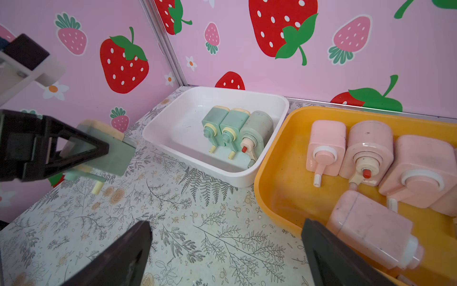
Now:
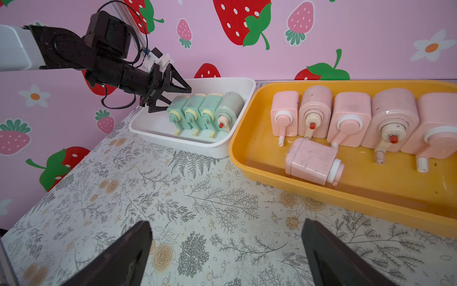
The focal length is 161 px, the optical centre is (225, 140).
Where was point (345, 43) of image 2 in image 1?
[404, 69]
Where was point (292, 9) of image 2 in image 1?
[342, 24]
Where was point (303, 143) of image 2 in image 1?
[358, 200]
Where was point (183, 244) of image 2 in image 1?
out of view
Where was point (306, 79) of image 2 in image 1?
[345, 103]
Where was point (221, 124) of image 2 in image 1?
[245, 148]
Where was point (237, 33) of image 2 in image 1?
[271, 44]
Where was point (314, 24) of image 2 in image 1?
[367, 43]
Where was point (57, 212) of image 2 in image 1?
[57, 215]
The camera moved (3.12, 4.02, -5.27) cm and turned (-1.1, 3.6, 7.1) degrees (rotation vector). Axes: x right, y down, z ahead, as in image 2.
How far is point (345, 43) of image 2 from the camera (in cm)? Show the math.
Match in image 1: (404, 69)
Lens distortion: small, but non-square pixels can throw off triangulation
Depth by eye ≈ 41.7 cm
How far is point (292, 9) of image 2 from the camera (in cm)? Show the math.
Match in image 1: (342, 24)
Lens distortion: small, but non-square pixels can throw off triangulation
Depth by eye ≈ 41.9 cm
